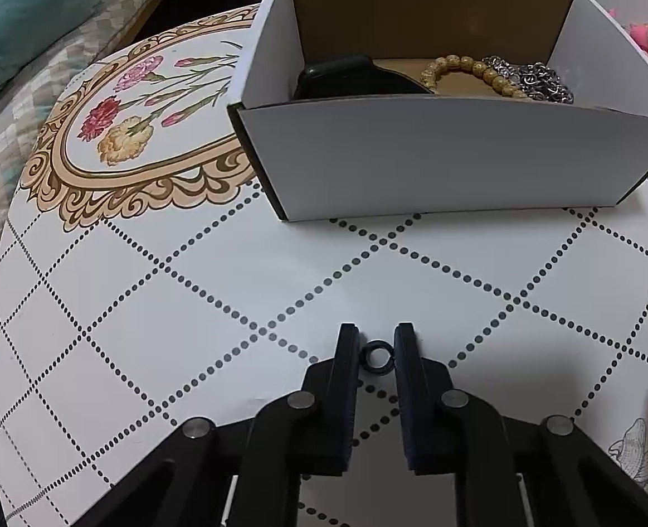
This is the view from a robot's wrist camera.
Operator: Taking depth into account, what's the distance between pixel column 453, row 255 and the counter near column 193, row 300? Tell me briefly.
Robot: About 11.5 centimetres apart.
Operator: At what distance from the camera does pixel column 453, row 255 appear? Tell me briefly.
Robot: Roughly 13.7 centimetres.
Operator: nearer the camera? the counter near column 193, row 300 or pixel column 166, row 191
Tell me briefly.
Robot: Going with the counter near column 193, row 300.
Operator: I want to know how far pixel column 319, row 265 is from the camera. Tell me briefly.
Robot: 14.4 centimetres, roughly.
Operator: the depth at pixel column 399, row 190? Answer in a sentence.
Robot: Its depth is about 12.8 centimetres.
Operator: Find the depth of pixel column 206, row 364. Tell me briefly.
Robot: Approximately 13.5 centimetres.
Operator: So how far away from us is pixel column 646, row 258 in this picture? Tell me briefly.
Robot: 11.9 centimetres or so.
